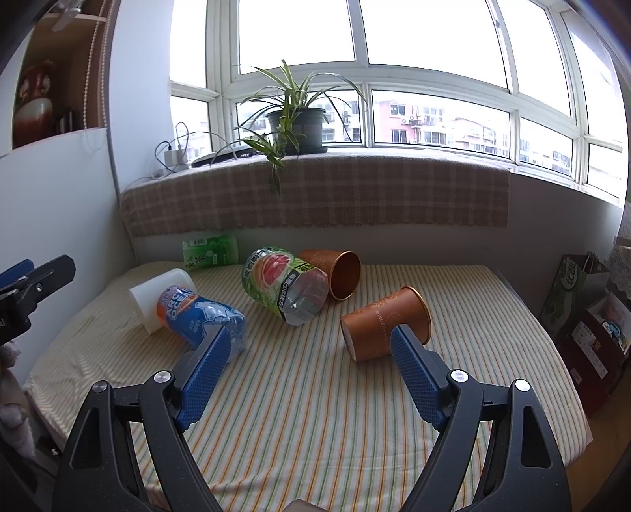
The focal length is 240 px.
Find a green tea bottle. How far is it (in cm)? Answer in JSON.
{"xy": [211, 250], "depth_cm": 44.8}
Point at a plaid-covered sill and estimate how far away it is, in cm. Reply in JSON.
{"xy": [316, 193], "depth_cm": 43.3}
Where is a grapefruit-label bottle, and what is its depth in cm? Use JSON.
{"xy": [284, 283], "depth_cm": 27.4}
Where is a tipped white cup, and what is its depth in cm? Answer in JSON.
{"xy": [158, 293], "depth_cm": 28.7}
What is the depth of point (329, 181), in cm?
42.0
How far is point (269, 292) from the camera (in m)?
0.288
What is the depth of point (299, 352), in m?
0.268
